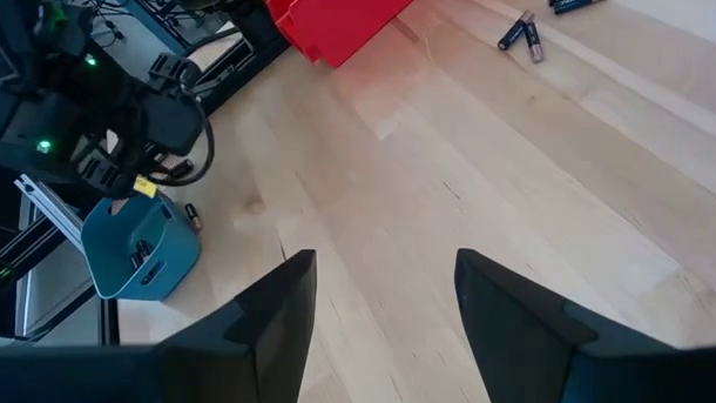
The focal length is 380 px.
<question>How far away does point (522, 179) sit from the point where this was shot? [inches] Use a full sentence.</question>
<answer>From the viewpoint of this photo, point (522, 179) is 12.0 inches away.</answer>
<question>Tell me which of point (438, 80) and point (656, 262) sits nearer to the lens. Use a full sentence.</question>
<answer>Comparing point (438, 80) and point (656, 262), the smaller distance from the camera belongs to point (656, 262).</answer>
<question>Tell me if point (69, 15) is nearer to the camera than 5 inches. Yes or no?</question>
<answer>no</answer>
<question>What's the range from the camera to point (502, 396)? [inches] Use a full sentence.</question>
<answer>From the lens, point (502, 396) is about 3.2 inches away.</answer>
